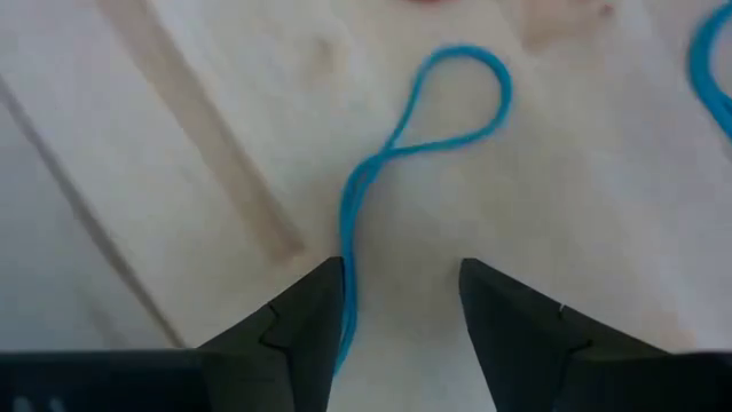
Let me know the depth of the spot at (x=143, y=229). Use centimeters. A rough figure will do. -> 11 cm.
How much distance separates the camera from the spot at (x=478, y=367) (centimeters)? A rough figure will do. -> 12 cm.
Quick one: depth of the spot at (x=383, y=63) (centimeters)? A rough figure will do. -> 11 cm.
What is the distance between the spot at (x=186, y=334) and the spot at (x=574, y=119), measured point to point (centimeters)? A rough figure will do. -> 14 cm.
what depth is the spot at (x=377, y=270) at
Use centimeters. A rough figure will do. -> 11 cm.
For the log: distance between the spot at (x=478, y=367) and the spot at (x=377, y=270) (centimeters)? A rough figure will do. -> 5 cm.
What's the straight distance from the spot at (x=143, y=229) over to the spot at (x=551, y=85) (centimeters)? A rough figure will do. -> 13 cm.
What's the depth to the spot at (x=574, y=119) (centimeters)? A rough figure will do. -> 11 cm.
